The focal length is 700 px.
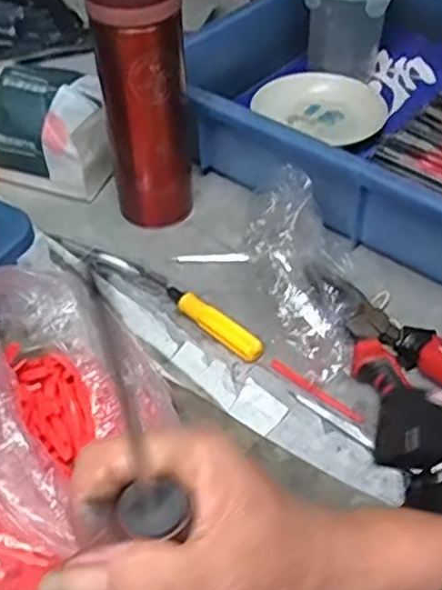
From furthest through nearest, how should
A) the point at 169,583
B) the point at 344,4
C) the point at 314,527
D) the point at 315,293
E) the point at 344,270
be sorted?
the point at 344,4 > the point at 344,270 > the point at 315,293 > the point at 314,527 > the point at 169,583

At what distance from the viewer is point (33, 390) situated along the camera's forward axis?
1.367 feet

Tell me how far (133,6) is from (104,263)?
0.179 m

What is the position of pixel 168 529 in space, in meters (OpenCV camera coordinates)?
(-0.016, 0.073, 0.212)

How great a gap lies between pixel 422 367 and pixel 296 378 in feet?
0.266

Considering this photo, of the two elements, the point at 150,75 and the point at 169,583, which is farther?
the point at 150,75

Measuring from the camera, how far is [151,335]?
18.85 inches

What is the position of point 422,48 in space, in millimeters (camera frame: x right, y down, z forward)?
(204, -249, 722)

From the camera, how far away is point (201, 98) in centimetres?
55.2

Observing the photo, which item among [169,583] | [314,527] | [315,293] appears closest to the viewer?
[169,583]

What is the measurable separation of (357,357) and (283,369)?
4.8cm

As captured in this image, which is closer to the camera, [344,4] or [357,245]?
[357,245]

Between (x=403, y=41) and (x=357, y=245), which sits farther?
(x=403, y=41)

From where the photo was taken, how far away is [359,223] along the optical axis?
52.3cm

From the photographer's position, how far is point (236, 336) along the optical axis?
0.463 metres

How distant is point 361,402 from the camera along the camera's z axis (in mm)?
439

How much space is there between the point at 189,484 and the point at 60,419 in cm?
20.5

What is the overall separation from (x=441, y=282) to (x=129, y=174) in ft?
0.806

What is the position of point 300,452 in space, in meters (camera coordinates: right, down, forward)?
(0.048, 0.094, 0.412)

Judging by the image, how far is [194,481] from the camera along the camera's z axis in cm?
21.9

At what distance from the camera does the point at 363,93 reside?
2.188 feet

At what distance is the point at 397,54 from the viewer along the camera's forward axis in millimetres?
736

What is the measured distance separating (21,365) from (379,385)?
22.2 centimetres
